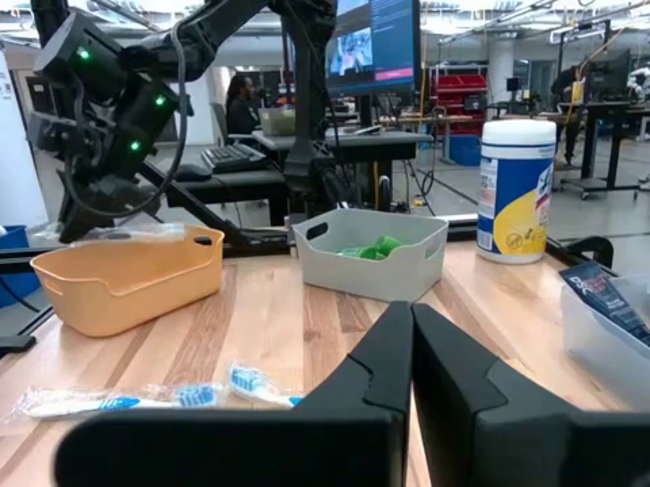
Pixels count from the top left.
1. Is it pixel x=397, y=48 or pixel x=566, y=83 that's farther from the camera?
Pixel x=566, y=83.
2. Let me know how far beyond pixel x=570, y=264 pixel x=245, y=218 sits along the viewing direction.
~0.59 metres.
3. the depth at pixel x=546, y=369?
~0.40 metres.
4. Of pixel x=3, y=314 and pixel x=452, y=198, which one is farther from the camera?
Pixel x=452, y=198.
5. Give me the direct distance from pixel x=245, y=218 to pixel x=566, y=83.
~3.90 metres.
